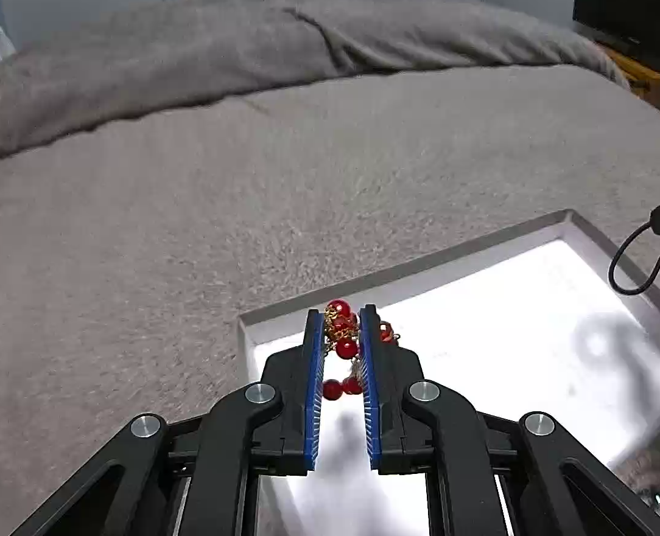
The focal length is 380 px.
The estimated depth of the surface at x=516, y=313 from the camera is 25.6 centimeters.
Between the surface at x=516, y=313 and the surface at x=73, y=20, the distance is 234.6 centimeters.
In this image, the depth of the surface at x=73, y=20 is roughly 136.0 centimeters.
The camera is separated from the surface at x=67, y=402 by 22.6 centimeters.
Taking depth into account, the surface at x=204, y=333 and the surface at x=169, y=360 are 3.5 centimeters apart.
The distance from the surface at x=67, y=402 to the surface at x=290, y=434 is 26.1 centimeters.
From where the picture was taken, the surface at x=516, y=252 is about 28.8 centimeters away.
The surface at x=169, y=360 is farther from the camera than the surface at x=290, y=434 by 18.6 centimeters.
